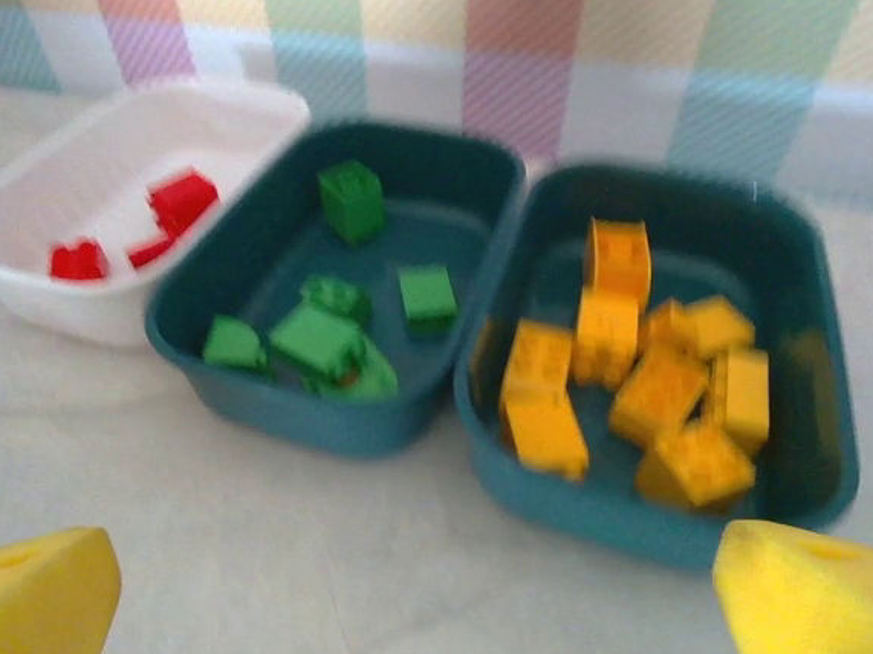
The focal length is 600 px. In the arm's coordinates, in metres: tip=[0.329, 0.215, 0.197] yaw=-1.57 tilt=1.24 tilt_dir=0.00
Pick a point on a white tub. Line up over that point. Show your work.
White tub: pixel (63, 306)
Going straight down, the gripper lands: below the image
Error right in the image ~ -0.199 m
Error up in the image ~ 0.207 m
Image right, in the arm's axes = (cos(yaw), sin(yaw)) = (cos(-1.57), sin(-1.57)) = (0.001, -1.000)
Image up, in the arm's axes = (-sin(yaw), cos(yaw)) = (1.000, 0.001)
Move = error right * image right + error up * image up = -0.199 * (0.001, -1.000) + 0.207 * (1.000, 0.001) = (0.207, 0.199) m
Target = tip + move = (0.329, 0.215) + (0.207, 0.199) = (0.536, 0.414) m
Length of the move = sqrt(0.207**2 + 0.199**2) = 0.287 m
Lined up already (within 0.02 m)? 0.287 >= 0.02, so no
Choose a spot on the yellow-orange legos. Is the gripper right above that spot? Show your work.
Yellow-orange legos: pixel (658, 398)
Going straight down, the gripper lands: below the image
Error right in the image ~ 0.124 m
Error up in the image ~ 0.151 m
Image right, in the arm's axes = (cos(yaw), sin(yaw)) = (cos(-1.57), sin(-1.57)) = (0.001, -1.000)
Image up, in the arm's axes = (-sin(yaw), cos(yaw)) = (1.000, 0.001)
Move = error right * image right + error up * image up = 0.124 * (0.001, -1.000) + 0.151 * (1.000, 0.001) = (0.151, -0.124) m
Target = tip + move = (0.329, 0.215) + (0.151, -0.124) = (0.480, 0.091) m
Length of the move = sqrt(0.151**2 + (-0.124)**2) = 0.195 m
Lined up (within 0.02 m)? 0.195 >= 0.02, so no
